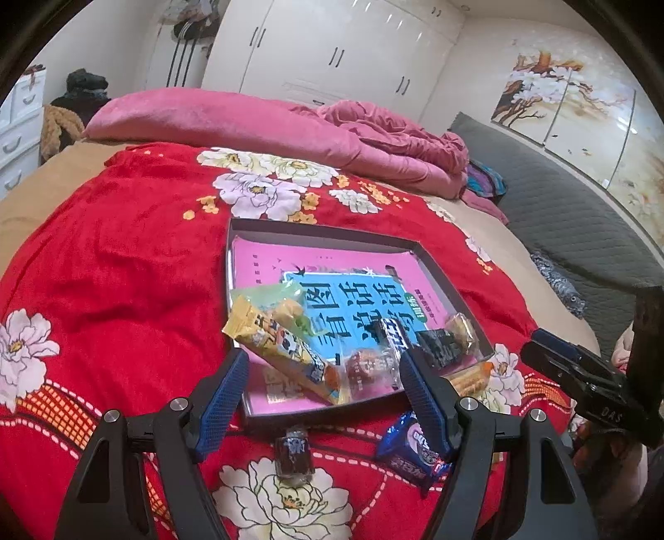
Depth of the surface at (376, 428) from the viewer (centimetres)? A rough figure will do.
~19 centimetres
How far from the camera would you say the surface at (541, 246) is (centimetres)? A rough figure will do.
~111 centimetres
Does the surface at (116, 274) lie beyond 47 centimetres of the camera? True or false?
false
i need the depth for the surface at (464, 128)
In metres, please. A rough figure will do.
~1.69 metres
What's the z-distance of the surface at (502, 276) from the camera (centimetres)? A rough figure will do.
~50 centimetres
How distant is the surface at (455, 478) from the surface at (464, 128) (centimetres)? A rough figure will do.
~245 centimetres
